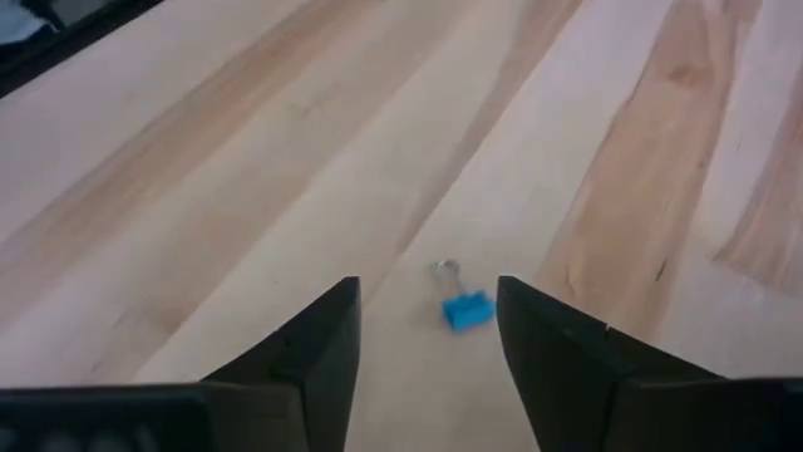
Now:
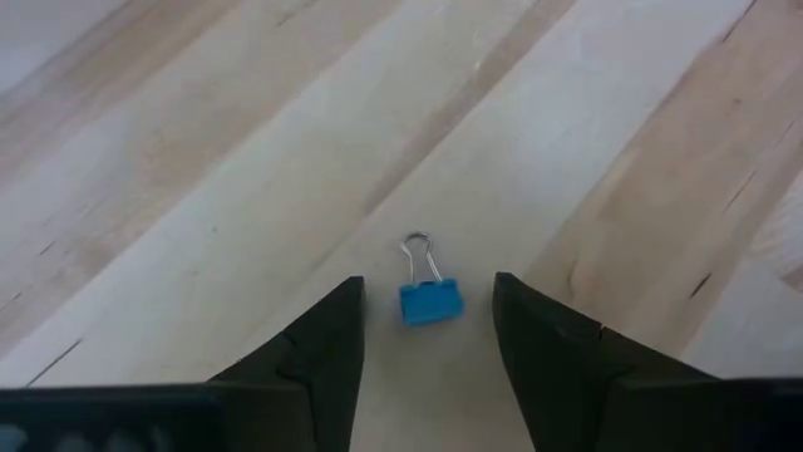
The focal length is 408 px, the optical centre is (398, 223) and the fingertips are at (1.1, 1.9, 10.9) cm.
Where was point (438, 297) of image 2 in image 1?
[472, 306]
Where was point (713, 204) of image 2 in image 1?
[654, 212]
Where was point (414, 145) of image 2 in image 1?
[427, 196]
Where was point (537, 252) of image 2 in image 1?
[539, 262]
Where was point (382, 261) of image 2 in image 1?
[422, 285]
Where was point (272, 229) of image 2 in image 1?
[327, 273]
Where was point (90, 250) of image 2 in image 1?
[164, 313]
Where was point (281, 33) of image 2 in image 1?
[305, 123]
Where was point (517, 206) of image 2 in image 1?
[516, 231]
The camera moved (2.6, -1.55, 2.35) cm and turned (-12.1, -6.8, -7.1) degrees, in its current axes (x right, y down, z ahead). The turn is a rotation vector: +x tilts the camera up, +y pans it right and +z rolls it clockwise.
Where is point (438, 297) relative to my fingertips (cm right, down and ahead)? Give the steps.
In image 1: (472, 306)
Lens distortion: small
With the camera's turn undone = (472, 306) rotated by (12.1, 6.8, 7.1) degrees = (515, 231)
Shift in x = 515 - 438 = 77 px
Pixels from centre = 515 - 398 = 117 px
Depth = (focal length * move right - pixels from centre * move ahead) / shift = (408 * 2.6 - 117 * 2.35) / 77 = (1060.8 - 274.95) / 77 = 785.85 / 77 = 10.2 cm
Right of the camera = (x - centre x) * depth / focal length = (438 - 398) * 10.2 / 408 = 1.0 cm
Down from the camera = (y - centre y) * depth / focal length = (297 - 223) * 10.2 / 408 = 1.8 cm
Offset = (right, down, depth) - fingertips = (1.0, 1.8, 10.2) - (1.1, 1.9, 10.9) = (-0.1, -0.1, -0.7) cm
Would the fingertips close on that exact spot? yes
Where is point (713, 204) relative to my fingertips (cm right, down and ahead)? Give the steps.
In image 1: (654, 212)
Lens distortion: small
With the camera's turn undone = (654, 212) rotated by (12.1, 6.8, 7.1) degrees = (739, 158)
Shift in y = 158 - 204 = -46 px
Pixels from centre = 158 - 223 = -65 px
Depth = (focal length * move down - pixels from centre * move ahead) / shift = (408 * (-1.55) - (-65) * 2.35) / (-46) = (-632.4 - (-152.75)) / (-46) = -479.65 / (-46) = 10.4 cm
Right of the camera = (x - centre x) * depth / focal length = (713 - 398) * 10.4 / 408 = 8.0 cm
Down from the camera = (y - centre y) * depth / focal length = (204 - 223) * 10.4 / 408 = -0.5 cm
Offset = (right, down, depth) - fingertips = (8.0, -0.5, 10.4) - (1.1, 1.9, 10.9) = (6.9, -2.4, -0.5) cm
Would the fingertips close on that exact spot? no
